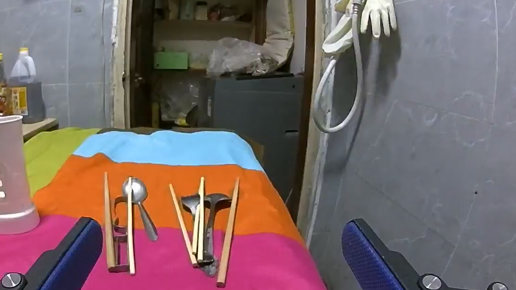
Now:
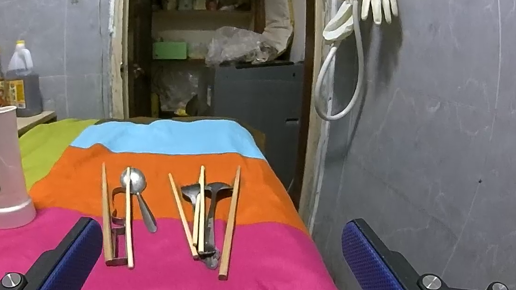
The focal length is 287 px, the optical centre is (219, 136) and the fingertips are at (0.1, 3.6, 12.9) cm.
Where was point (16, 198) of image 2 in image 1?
[21, 205]
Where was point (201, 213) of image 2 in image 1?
[201, 223]
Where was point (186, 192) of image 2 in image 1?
[186, 202]
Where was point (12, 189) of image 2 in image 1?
[16, 195]
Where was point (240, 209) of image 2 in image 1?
[238, 219]
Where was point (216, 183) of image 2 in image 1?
[215, 194]
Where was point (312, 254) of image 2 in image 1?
[307, 264]
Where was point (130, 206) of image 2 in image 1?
[131, 216]
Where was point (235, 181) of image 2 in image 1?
[234, 192]
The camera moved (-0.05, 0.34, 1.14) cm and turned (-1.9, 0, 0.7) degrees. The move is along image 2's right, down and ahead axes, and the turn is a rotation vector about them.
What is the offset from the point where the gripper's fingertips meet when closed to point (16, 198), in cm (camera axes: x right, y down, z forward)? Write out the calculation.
Same point in image 1: (21, 205)
Lens distortion: too large to triangulate
Estimated depth ≈ 25.6 cm
Right of the camera ≈ -22.6 cm
Down from the camera ≈ 7.0 cm
From the fingertips = (right, down, depth) − fingertips = (-22.6, 7.0, 25.6) − (0.1, 3.6, 12.9) = (-22.7, 3.4, 12.7) cm
Between the fingers? no
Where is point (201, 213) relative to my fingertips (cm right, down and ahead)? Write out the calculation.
Same point in image 1: (201, 223)
Lens distortion: small
Corrected for the turn = (201, 223) rotated by (1.9, 0, -0.7) degrees = (202, 213)
Disparity in x = 202 − 201 = 1 px, too small to triangulate
Estimated depth ≈ 29.9 cm
Right of the camera ≈ -1.9 cm
Down from the camera ≈ 8.3 cm
From the fingertips = (right, down, depth) − fingertips = (-1.9, 8.3, 29.9) − (0.1, 3.6, 12.9) = (-2.0, 4.7, 17.0) cm
Between the fingers? no
